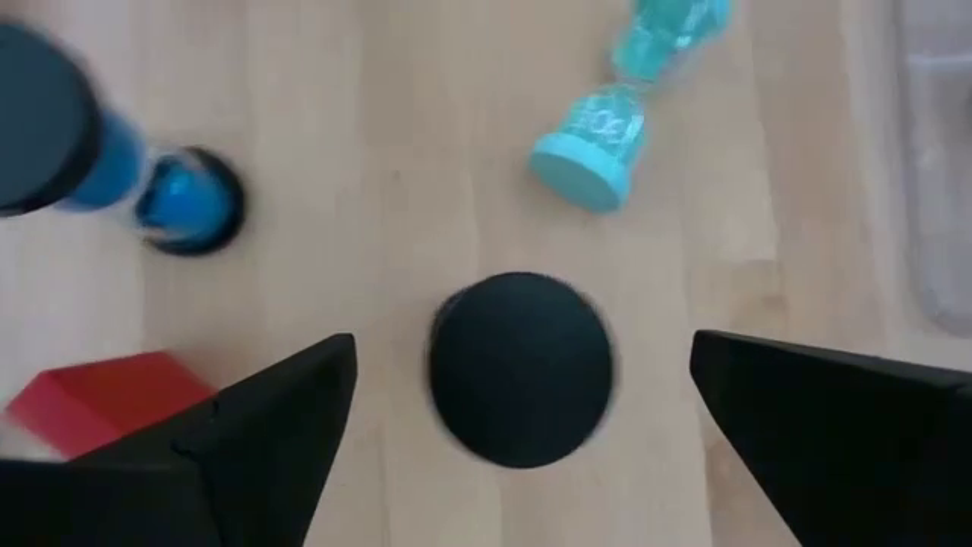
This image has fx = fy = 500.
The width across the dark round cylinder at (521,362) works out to four centimetres.
